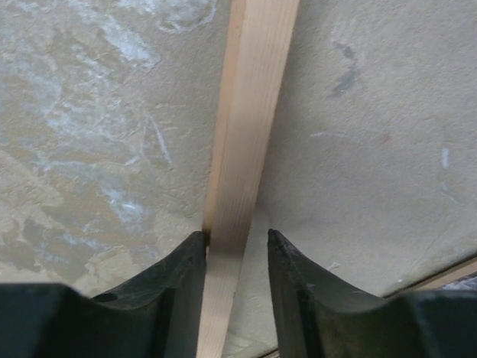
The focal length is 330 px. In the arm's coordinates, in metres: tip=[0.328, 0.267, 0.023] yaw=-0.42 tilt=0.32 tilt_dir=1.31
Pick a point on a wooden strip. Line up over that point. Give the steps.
Wooden strip: pixel (262, 9)
Spot straight below the gripper: (236, 237)
Offset right in the picture ~ 0.009 m
Offset up in the picture ~ 0.090 m
Picture right, in the arm's axes = (cos(yaw), sin(yaw)) = (cos(-0.42), sin(-0.42)) = (0.913, -0.408)
Picture up, in the arm's axes = (-sin(yaw), cos(yaw)) = (0.408, 0.913)
Move = offset right * picture right + offset up * picture up = 0.009 * (0.913, -0.408) + 0.090 * (0.408, 0.913) = (0.045, 0.078) m
Goal = tip + move = (0.328, 0.267) + (0.045, 0.078) = (0.373, 0.345) m
Length of the move = sqrt(0.045**2 + 0.078**2) = 0.090 m
Lined up to begin with (within 0.02 m)? 0.090 >= 0.02, so no
